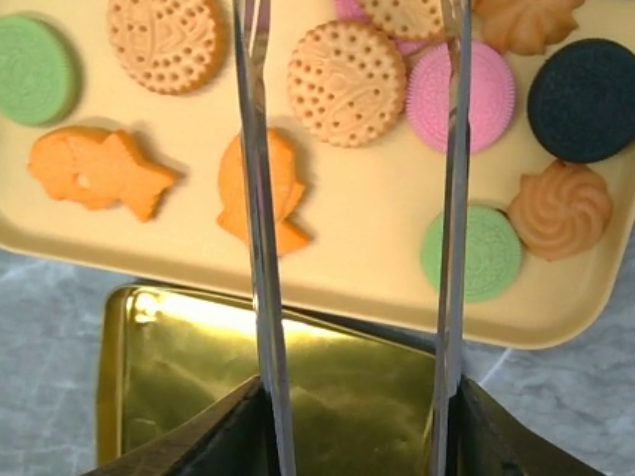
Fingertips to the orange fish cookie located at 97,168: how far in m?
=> ~0.179 m.
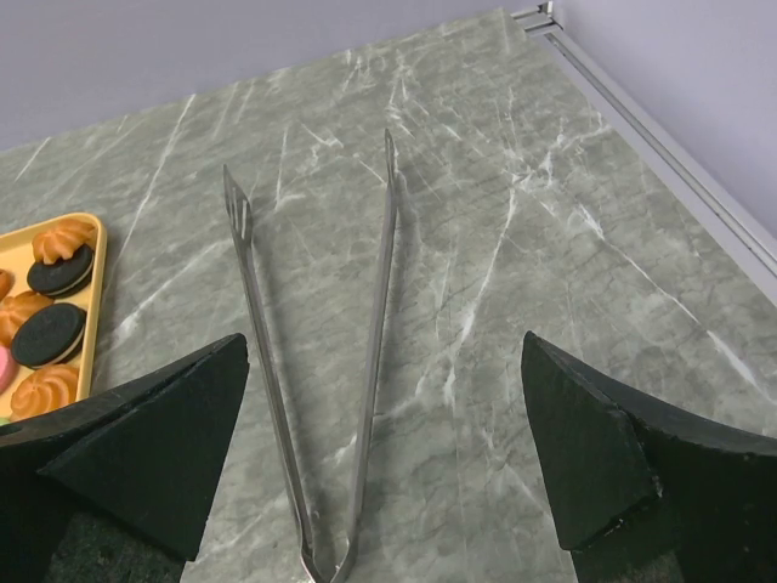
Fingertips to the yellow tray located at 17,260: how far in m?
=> ~0.357 m.
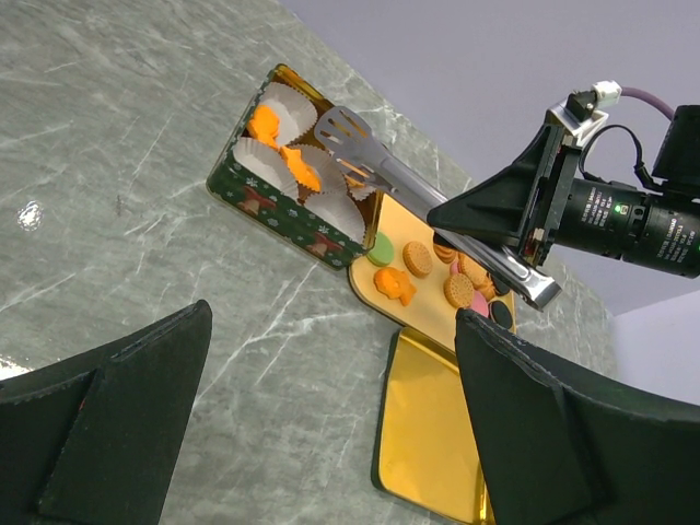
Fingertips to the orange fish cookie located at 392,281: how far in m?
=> ~0.354 m.
